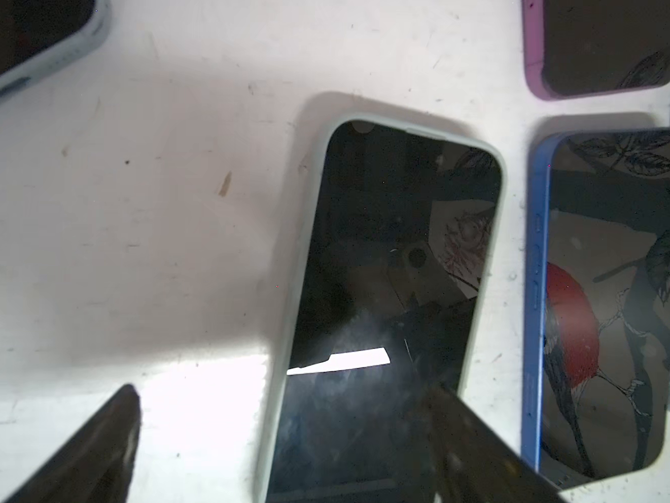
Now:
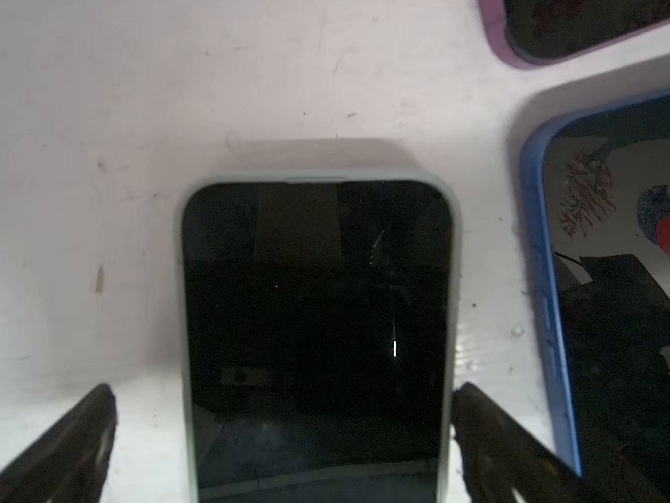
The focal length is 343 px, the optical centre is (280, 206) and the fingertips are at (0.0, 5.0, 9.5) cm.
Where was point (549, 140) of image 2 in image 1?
[556, 145]
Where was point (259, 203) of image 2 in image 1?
[365, 150]
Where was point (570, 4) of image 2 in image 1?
[576, 65]
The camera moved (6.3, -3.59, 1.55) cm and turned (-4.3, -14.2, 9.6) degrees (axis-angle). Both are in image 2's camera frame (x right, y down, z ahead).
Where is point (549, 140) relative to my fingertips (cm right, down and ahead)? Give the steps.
Same point in image 1: (556, 145)
Lens distortion: small
With the camera's turn undone = (556, 145) rotated by (4.3, 14.2, -9.6) degrees = (723, 27)
Disparity in x = 723 - 549 = 174 px
Pixels from centre = 723 - 280 = 443 px
Depth = (focal length * move right - pixels from centre * move ahead) / disparity = (343 * 6.3 - 443 * 1.55) / 174 = (2160.9 - 686.65) / 174 = 1474.25 / 174 = 8.5 cm
Right of the camera = (x - centre x) * depth / focal length = (549 - 280) * 8.5 / 343 = 6.7 cm
Down from the camera = (y - centre y) * depth / focal length = (140 - 206) * 8.5 / 343 = -1.6 cm
Offset = (right, down, depth) - fingertips = (6.7, -1.6, 8.5) - (0.0, 5.0, 9.5) = (6.7, -6.6, -1.0) cm
Between the fingers? no
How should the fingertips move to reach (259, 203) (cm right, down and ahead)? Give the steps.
Same point in image 1: (365, 150)
Lens distortion: small
With the camera's turn undone = (365, 150) rotated by (4.3, 14.2, -9.6) degrees = (451, 94)
Disparity in x = 451 - 259 = 192 px
Pixels from centre = 451 - 280 = 171 px
Depth = (focal length * move right - pixels from centre * move ahead) / disparity = (343 * 6.3 - 171 * 1.55) / 192 = (2160.9 - 265.05) / 192 = 1895.85 / 192 = 9.9 cm
Right of the camera = (x - centre x) * depth / focal length = (259 - 280) * 9.9 / 343 = -0.6 cm
Down from the camera = (y - centre y) * depth / focal length = (203 - 206) * 9.9 / 343 = -0.1 cm
Offset = (right, down, depth) - fingertips = (-0.6, -0.1, 9.9) - (0.0, 5.0, 9.5) = (-0.6, -5.1, 0.4) cm
Between the fingers? no
